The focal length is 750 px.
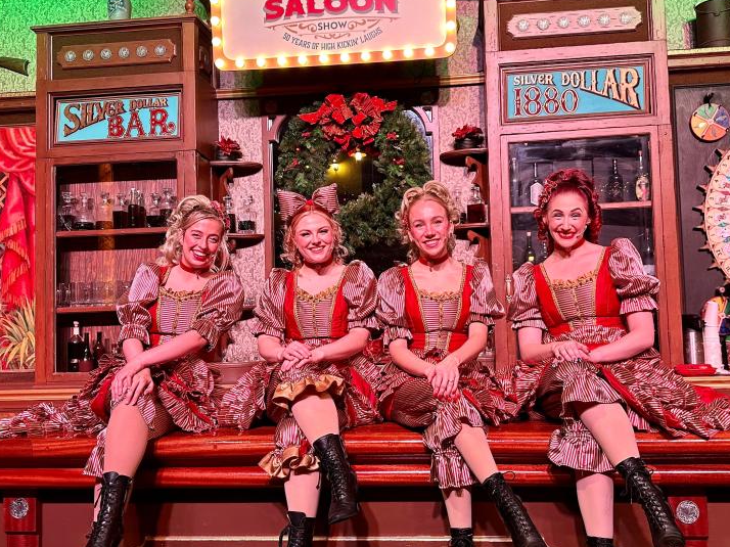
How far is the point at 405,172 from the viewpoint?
4.44 meters

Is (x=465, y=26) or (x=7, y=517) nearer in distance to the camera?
(x=7, y=517)

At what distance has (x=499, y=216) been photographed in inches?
162

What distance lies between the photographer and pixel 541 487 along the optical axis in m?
2.24

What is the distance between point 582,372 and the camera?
223cm

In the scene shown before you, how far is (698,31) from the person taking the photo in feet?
14.5

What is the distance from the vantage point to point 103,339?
15.2 feet

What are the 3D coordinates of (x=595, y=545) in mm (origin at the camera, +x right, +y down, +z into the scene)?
(645, 761, 2080)

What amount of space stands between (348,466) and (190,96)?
2870mm

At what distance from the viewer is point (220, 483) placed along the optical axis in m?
2.34

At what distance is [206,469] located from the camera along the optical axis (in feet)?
7.76

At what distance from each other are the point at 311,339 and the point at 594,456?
1.11 metres

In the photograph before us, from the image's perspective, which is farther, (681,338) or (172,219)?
(681,338)

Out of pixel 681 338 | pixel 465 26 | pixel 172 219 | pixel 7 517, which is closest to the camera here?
pixel 7 517

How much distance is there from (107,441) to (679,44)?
13.4 ft

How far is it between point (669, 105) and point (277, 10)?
2.22 meters

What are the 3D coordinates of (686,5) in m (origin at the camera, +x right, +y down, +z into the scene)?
(2.00, -1.66, 4.58)

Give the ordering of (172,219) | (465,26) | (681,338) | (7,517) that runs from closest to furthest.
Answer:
(7,517) → (172,219) → (681,338) → (465,26)

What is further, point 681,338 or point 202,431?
point 681,338

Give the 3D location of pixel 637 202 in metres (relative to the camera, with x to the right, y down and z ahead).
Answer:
(1.49, -0.39, 4.05)

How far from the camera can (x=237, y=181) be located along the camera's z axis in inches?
192

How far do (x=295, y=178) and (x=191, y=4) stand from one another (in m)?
1.17

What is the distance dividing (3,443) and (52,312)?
2.12 meters
